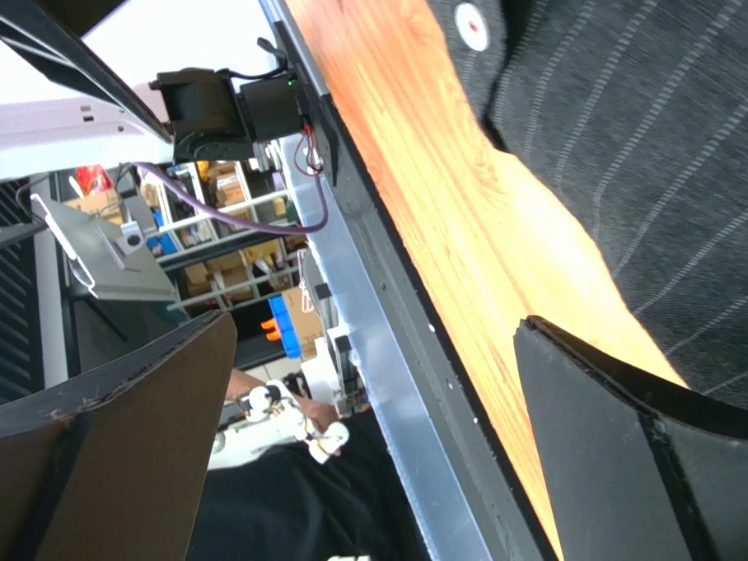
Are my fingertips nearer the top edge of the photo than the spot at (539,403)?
Yes.
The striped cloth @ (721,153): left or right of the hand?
The side of the gripper that the striped cloth @ (721,153) is on is the right.
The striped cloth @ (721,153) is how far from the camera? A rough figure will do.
The estimated depth of the striped cloth @ (721,153) from the camera is 4 inches.
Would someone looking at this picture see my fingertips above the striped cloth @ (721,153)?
No.
